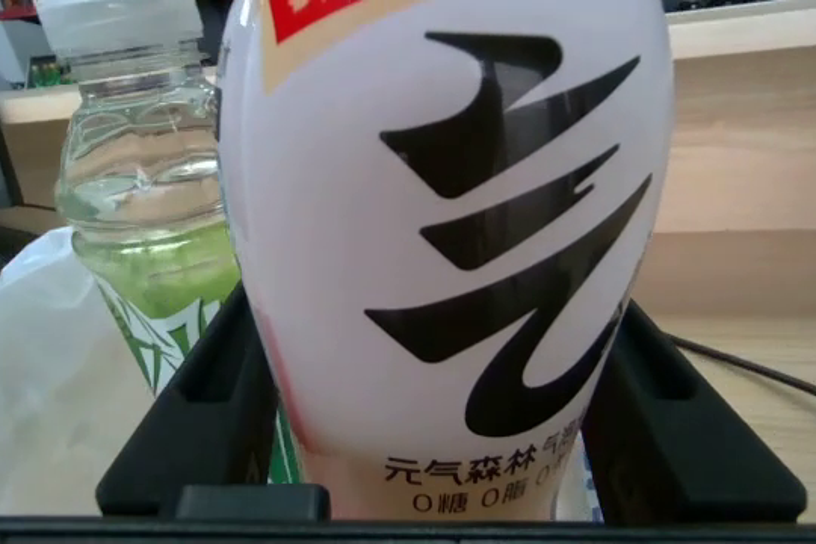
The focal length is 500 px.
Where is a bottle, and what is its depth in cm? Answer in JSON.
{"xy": [449, 126], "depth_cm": 5.2}
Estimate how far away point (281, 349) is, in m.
0.072
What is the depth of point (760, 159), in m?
0.401
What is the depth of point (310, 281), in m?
0.062
